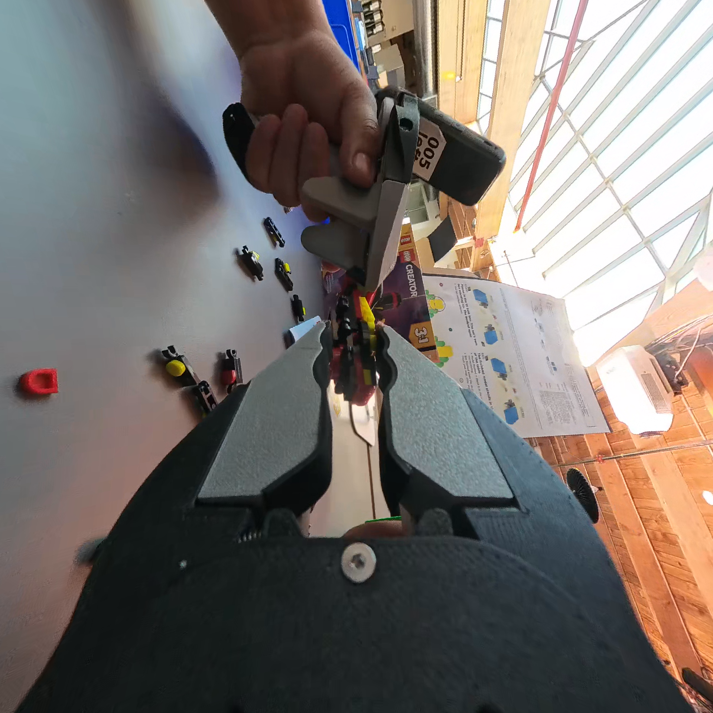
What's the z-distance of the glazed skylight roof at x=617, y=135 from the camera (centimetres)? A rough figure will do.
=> 475 cm.
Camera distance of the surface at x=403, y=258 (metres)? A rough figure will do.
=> 0.41 m.
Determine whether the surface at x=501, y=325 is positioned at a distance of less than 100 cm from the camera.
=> Yes.
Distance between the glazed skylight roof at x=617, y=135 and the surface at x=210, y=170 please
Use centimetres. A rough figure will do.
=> 707 cm.
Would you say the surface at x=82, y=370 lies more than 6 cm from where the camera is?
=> Yes.
